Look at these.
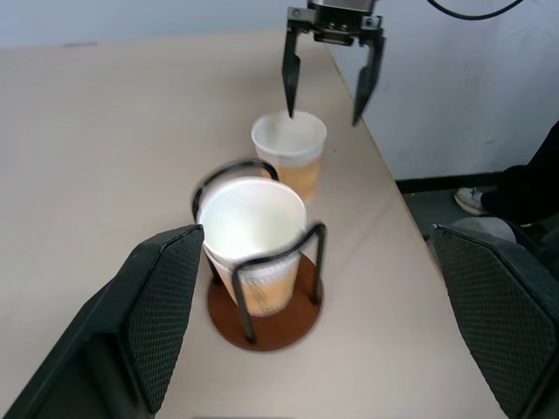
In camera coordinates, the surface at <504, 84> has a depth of 95 cm.
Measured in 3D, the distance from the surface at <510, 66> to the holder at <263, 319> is 100 cm.
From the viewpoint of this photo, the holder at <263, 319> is 29 cm away.
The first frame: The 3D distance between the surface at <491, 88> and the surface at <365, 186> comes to 81 cm.
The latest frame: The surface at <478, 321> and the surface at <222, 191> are 19 cm apart.
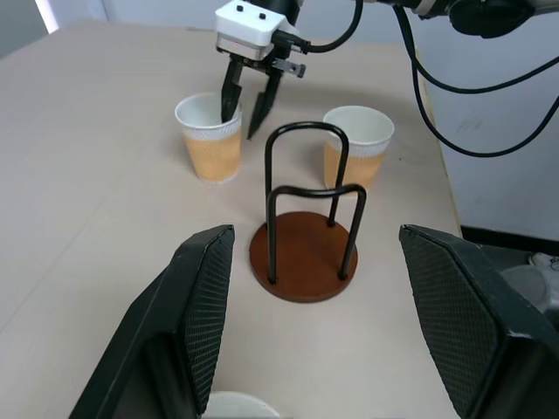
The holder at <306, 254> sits 33 cm from the camera.
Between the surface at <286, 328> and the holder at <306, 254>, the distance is 7 cm.
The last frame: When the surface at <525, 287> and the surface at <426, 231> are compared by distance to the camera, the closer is the surface at <426, 231>.
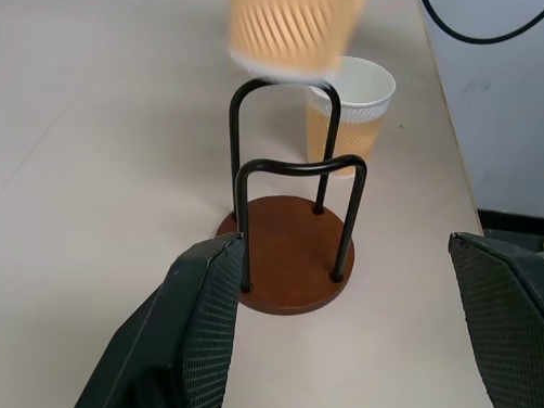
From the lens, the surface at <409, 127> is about 43 cm away.
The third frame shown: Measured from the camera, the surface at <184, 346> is 6 cm away.
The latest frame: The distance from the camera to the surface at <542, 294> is 7 cm.
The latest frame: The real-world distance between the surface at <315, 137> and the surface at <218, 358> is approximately 29 cm.
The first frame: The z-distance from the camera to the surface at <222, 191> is 25 cm.
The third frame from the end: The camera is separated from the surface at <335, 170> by 41 cm.
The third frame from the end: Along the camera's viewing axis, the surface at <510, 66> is 91 cm out.
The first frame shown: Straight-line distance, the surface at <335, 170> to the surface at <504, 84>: 83 cm.
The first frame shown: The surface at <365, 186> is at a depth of 39 cm.
